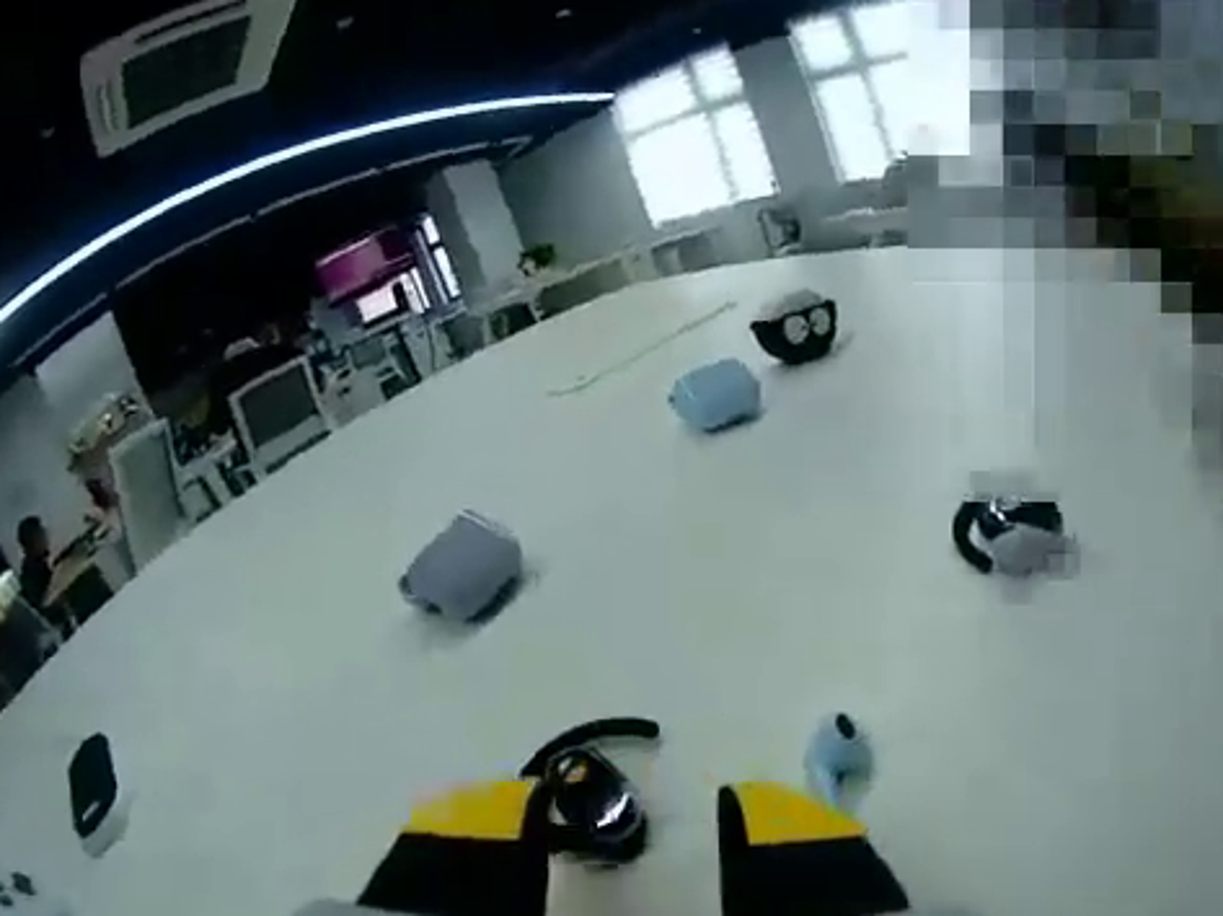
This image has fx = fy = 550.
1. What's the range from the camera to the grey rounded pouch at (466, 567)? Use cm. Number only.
23.0
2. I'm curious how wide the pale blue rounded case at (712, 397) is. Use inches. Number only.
2.2
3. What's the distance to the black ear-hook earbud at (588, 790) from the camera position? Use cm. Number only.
12.2
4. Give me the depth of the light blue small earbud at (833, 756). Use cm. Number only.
11.5
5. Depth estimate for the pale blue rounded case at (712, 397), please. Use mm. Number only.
314
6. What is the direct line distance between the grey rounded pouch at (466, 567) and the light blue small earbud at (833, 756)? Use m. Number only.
0.170
